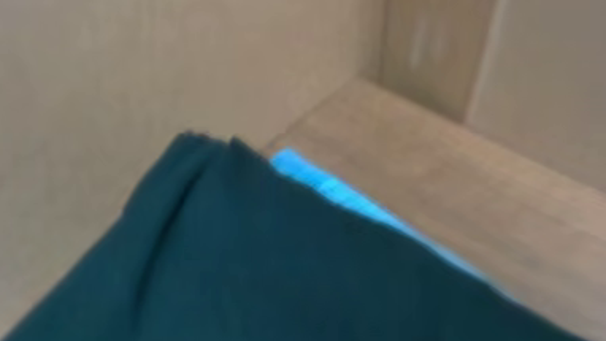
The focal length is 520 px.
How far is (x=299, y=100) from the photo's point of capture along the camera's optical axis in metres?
0.47

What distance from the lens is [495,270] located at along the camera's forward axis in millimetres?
365

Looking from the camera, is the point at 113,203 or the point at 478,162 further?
the point at 478,162

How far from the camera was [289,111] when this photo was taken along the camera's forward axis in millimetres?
470

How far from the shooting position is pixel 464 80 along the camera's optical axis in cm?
45.1

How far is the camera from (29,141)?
11.31 inches

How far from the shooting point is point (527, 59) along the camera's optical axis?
15.69 inches

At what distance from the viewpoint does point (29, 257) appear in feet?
1.07

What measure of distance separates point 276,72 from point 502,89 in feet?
0.60

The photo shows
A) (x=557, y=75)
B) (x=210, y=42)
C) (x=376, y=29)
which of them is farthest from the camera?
(x=376, y=29)

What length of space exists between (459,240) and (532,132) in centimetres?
11.9

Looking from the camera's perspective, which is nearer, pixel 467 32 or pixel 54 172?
pixel 54 172

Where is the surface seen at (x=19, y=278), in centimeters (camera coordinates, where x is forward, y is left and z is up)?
(32.5, 18.5, -7.0)

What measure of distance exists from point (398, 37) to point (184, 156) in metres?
0.24

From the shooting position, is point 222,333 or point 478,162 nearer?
point 222,333

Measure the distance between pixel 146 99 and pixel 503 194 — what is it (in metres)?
0.28

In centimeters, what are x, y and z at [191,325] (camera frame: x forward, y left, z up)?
(30.9, 6.9, -9.6)

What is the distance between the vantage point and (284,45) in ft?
1.38

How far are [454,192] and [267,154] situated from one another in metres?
0.16

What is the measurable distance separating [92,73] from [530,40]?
0.30 meters

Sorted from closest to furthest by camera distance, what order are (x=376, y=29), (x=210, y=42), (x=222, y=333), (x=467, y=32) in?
1. (x=222, y=333)
2. (x=210, y=42)
3. (x=467, y=32)
4. (x=376, y=29)

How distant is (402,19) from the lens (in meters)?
0.48

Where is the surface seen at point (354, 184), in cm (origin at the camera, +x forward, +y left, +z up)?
(43.1, -4.2, -1.2)
